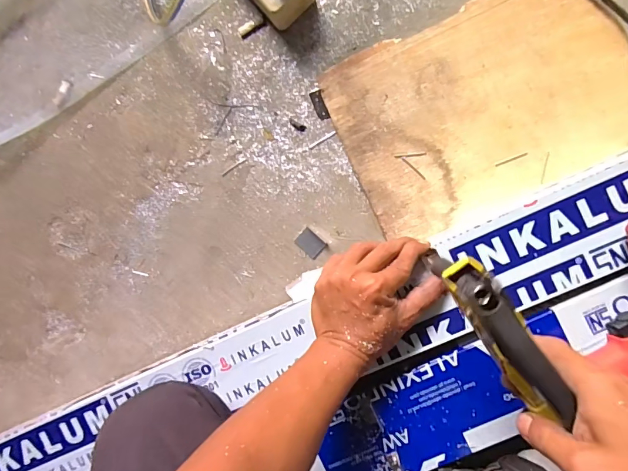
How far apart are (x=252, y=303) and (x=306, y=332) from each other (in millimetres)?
92

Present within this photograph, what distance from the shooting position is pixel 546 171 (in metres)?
0.443

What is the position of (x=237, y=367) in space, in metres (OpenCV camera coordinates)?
(-0.085, 0.147, 0.444)

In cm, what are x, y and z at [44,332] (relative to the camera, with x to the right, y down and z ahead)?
(-34.9, 12.5, 51.3)

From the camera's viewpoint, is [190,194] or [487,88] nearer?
[487,88]

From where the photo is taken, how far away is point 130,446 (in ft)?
1.063

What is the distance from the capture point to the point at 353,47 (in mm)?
462

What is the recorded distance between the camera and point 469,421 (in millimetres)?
415

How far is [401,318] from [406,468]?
0.563 ft

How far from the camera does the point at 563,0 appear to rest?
42.8 centimetres

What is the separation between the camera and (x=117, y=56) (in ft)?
1.630

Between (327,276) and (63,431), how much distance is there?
364mm

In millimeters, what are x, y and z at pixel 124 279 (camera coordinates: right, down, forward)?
(-241, 56, 507)

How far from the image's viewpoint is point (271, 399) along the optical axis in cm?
30.3

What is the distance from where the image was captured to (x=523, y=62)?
43.6cm

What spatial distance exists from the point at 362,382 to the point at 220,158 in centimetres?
30.5

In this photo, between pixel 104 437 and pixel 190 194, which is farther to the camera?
pixel 190 194

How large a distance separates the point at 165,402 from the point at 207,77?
364 mm

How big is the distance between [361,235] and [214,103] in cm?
23.7

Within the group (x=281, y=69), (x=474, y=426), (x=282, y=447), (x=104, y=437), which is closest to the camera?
(x=282, y=447)

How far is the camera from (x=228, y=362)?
444 millimetres

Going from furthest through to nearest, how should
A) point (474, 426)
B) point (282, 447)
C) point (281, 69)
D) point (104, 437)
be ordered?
1. point (281, 69)
2. point (474, 426)
3. point (104, 437)
4. point (282, 447)

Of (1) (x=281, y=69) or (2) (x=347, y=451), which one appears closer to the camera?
(2) (x=347, y=451)
